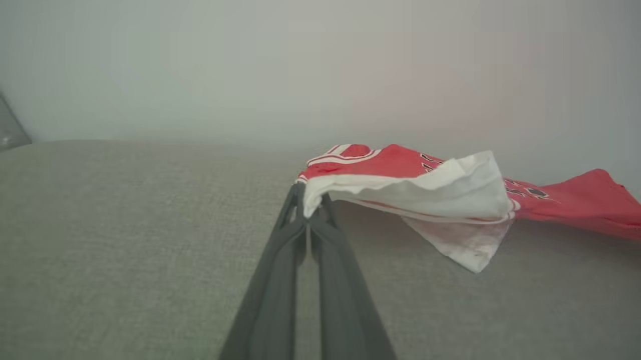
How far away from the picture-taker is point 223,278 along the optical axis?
171 millimetres

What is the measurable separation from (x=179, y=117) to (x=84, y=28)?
180mm

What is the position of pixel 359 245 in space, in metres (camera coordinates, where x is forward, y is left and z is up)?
(0.215, -0.035, -0.065)

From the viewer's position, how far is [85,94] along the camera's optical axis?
1.374 feet

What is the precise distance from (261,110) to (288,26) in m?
0.138

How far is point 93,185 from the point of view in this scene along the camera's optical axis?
224 millimetres

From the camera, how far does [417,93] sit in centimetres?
39.1

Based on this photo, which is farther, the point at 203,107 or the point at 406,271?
the point at 203,107

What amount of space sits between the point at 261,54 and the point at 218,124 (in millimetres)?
152

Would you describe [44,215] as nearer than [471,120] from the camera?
Yes

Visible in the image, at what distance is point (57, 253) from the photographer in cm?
16.5

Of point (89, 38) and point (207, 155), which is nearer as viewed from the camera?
point (207, 155)

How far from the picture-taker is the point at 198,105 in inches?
16.58

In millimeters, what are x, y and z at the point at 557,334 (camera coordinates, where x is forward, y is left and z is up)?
(172, -179, -122)

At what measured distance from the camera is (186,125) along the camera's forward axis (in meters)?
0.446

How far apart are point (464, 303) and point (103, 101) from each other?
59.6cm

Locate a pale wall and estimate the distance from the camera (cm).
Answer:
(300, 65), 37.3 cm

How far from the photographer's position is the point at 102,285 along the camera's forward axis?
0.154 m
